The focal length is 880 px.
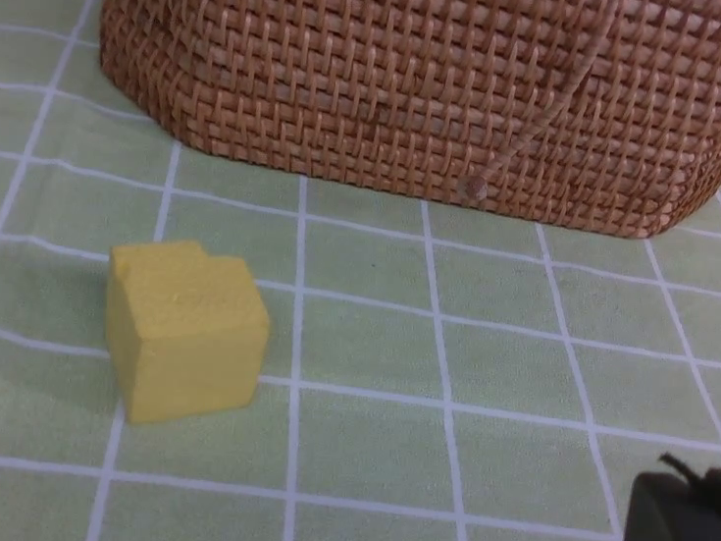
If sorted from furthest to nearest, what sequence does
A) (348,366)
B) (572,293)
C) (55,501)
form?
(572,293) > (348,366) > (55,501)

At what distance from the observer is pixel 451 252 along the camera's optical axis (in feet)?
1.107

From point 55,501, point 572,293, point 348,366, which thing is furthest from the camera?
point 572,293

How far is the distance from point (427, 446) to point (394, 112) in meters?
0.119

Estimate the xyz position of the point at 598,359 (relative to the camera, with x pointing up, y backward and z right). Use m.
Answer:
(-0.032, -0.321, 0.086)

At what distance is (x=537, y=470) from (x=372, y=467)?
0.055m

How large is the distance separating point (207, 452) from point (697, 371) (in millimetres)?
196

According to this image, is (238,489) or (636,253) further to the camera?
(636,253)

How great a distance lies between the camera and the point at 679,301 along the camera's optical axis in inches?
14.43

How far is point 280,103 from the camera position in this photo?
311 millimetres

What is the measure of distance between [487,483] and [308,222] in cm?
11.6

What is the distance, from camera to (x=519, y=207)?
353 mm

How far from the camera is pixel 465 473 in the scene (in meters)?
0.259

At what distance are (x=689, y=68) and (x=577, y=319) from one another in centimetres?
9.6

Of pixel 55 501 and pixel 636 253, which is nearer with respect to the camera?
pixel 55 501

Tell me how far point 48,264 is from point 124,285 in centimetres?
5.7

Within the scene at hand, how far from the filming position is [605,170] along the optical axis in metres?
0.332

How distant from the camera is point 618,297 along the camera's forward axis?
0.353 meters

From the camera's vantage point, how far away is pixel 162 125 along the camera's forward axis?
13.10 inches

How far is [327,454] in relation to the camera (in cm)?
24.8

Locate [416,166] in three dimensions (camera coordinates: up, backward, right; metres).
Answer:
(0.038, -0.328, 0.021)

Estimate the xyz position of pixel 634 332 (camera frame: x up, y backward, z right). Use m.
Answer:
(-0.024, -0.340, 0.104)

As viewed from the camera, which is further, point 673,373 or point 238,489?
point 673,373
